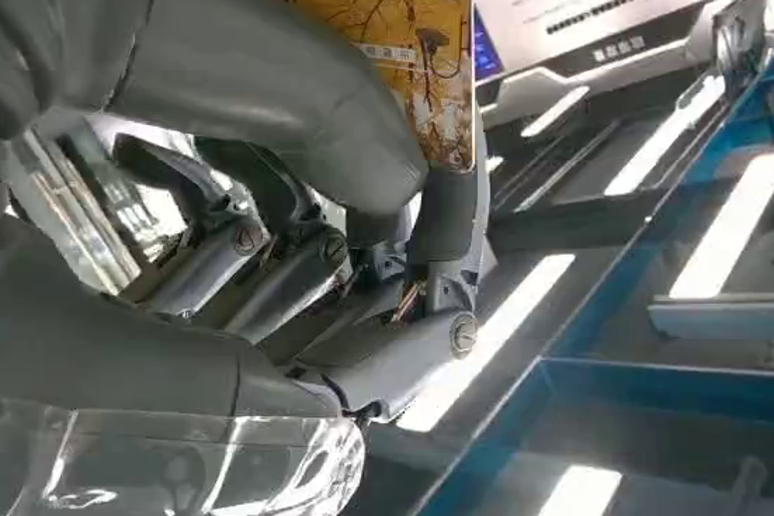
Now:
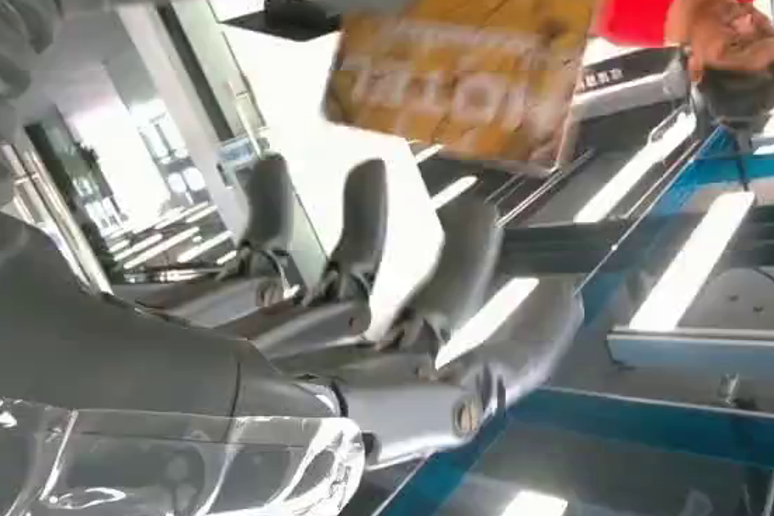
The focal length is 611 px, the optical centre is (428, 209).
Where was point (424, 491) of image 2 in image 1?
[475, 471]
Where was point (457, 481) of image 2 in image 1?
[506, 459]
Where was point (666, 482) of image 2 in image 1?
[719, 450]
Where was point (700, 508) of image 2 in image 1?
[755, 473]
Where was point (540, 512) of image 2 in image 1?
[593, 485]
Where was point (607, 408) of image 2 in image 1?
[654, 379]
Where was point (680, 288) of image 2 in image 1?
[720, 255]
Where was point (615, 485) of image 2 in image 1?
[667, 455]
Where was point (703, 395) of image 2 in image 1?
[749, 362]
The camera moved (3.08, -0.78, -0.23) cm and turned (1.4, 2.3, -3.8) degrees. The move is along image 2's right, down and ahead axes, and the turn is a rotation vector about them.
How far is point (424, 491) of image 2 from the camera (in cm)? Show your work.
Same point in image 1: (475, 471)
Lens distortion: small
Without the rotation = (475, 471) rotated by (-1.4, -2.3, 3.8) degrees = (433, 490)
Disparity in x = 433 - 424 = 9 px, too small to triangulate
Estimated depth: about 228.9 cm
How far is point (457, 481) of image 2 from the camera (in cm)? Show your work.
Same point in image 1: (506, 459)
Lens distortion: small
Without the rotation = (506, 459) rotated by (-1.4, -2.3, 3.8) degrees = (465, 479)
Disparity in x = 465 - 457 = 8 px, too small to triangulate
Estimated depth: about 241.3 cm
